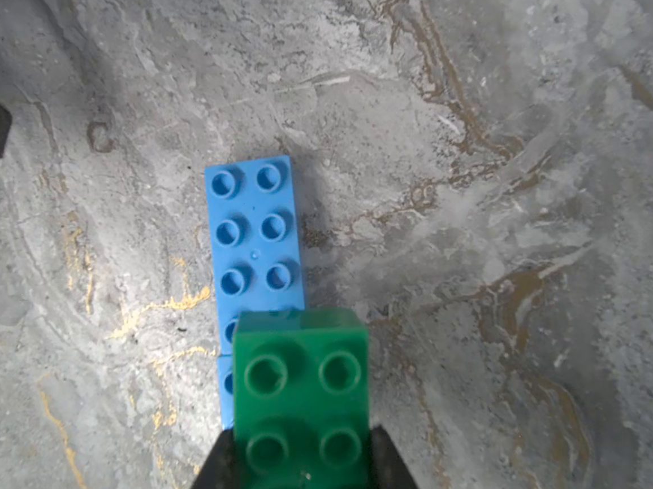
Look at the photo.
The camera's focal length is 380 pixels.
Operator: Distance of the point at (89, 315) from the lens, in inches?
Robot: 6.0 in
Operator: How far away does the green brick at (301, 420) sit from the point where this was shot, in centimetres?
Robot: 8.5 cm
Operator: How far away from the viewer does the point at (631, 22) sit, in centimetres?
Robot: 15.0 cm
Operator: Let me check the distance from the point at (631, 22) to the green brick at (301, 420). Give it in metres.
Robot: 0.181 m
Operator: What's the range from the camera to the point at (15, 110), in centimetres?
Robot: 15.3 cm
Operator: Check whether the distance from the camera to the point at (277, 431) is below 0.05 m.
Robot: no
